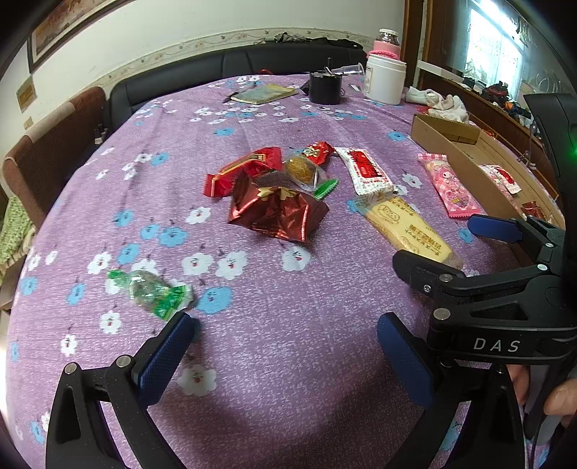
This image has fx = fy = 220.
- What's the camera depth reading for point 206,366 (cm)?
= 9.8
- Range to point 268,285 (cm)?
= 12.7
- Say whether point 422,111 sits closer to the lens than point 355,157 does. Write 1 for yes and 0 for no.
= 0
